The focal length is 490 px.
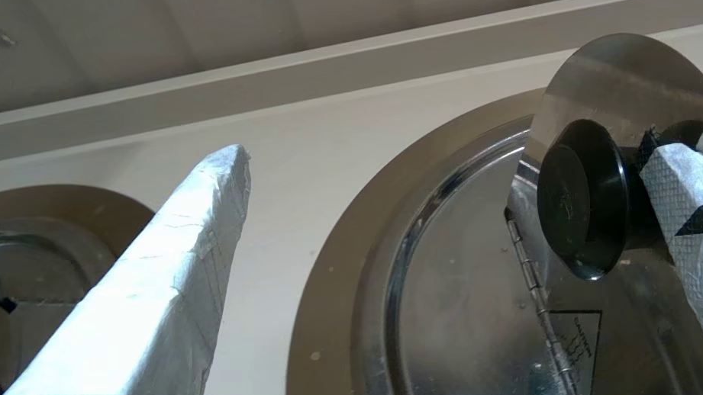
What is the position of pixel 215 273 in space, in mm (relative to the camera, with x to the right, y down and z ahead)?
(-26, 14, 98)

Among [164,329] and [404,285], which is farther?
[404,285]

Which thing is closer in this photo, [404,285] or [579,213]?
[579,213]

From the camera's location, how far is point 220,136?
0.986ft

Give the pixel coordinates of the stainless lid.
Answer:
(462,333)

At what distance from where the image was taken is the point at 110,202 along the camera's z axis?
10.33 inches

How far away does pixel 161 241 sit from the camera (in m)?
0.092

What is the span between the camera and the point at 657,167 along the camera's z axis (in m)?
0.102

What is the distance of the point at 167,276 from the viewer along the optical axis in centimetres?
8.4

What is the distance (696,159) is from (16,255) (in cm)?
26.8

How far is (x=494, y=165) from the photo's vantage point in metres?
0.217

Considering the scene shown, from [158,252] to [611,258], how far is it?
0.102m

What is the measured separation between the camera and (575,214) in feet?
0.402

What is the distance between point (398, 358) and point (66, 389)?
122 millimetres

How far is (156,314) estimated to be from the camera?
7.7cm

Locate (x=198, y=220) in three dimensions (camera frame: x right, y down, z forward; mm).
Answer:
(-29, 4, 97)

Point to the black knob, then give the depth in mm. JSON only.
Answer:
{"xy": [584, 199], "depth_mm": 118}

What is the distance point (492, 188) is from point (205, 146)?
0.566 feet
